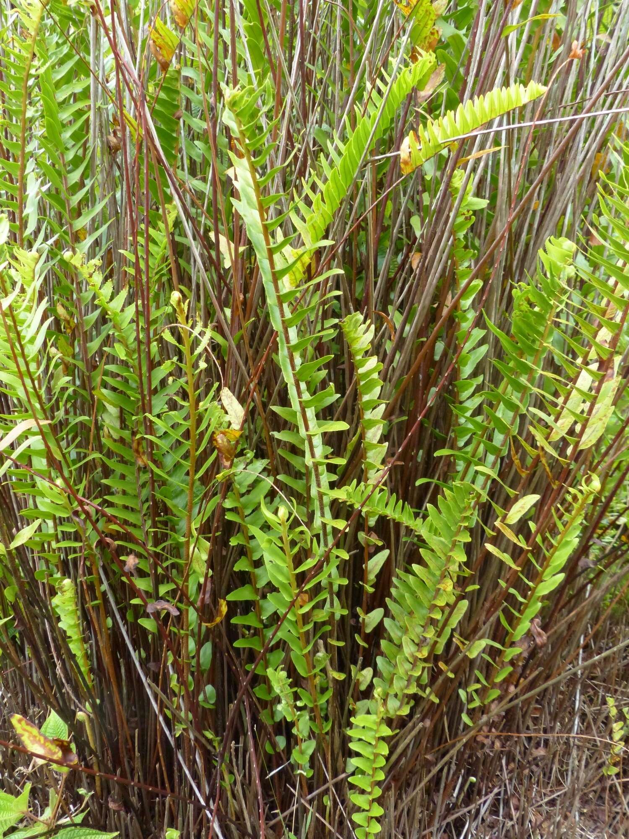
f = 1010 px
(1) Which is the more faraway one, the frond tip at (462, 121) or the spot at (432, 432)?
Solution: It would be the spot at (432, 432).
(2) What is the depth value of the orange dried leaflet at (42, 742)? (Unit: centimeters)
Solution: Approximately 97.5 centimeters.
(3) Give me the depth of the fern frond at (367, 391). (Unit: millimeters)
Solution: Roughly 971 millimeters.
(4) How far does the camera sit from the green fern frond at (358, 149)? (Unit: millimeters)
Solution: Estimated at 910 millimeters.
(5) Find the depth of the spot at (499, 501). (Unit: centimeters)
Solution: I'd say 119.9 centimeters.
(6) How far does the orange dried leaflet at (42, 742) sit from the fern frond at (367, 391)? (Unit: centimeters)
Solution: ~46.0 centimeters
